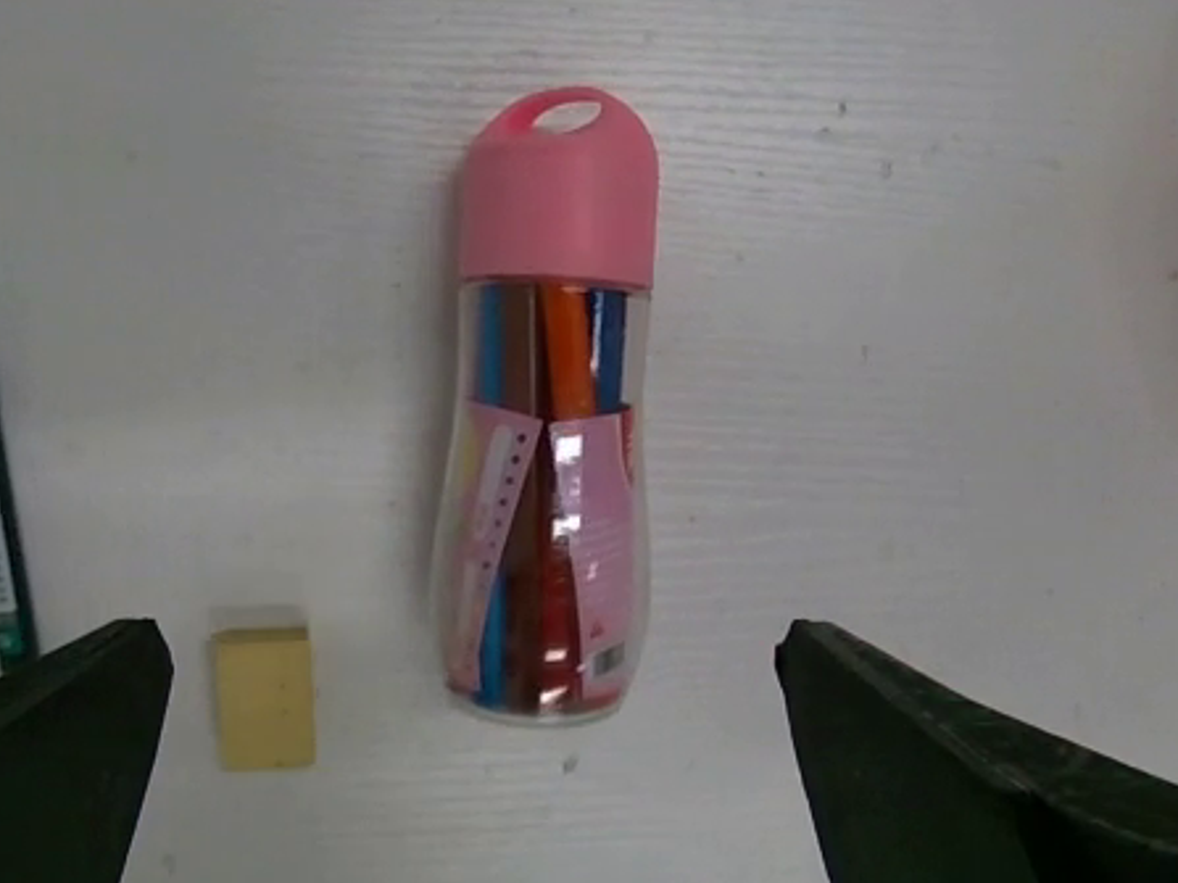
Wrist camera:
[request] When the pink-capped cylinder is moved to the tan cube at pixel [262, 691], does it go right or left in the photo?
[reply] left
[request] Would the tan cube at pixel [262, 691] be narrow enough to fit between fingers spread 0.01 meters apart?
[reply] nope
[request] In the image, does the pink-capped cylinder appear up or down from the tan cube at pixel [262, 691]?
[reply] up
